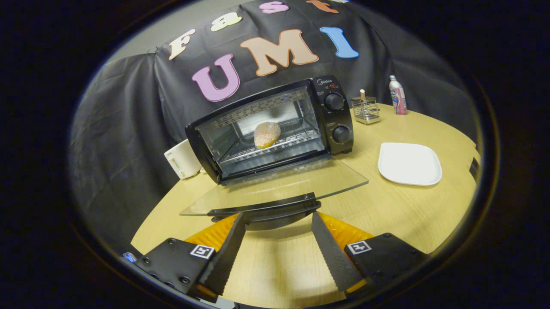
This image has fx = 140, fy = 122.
Q1. Which object is physically narrower, the food at (x=268, y=129) or the toaster oven at (x=321, y=125)?
A1. food

Q2. i want the toaster oven at (x=321, y=125) where the food at (x=268, y=129) is. how far left/right, up/down and forward/back in camera terms? Measure in inches.
A2. left: 4.2, down: 0.0, forward: 1.7

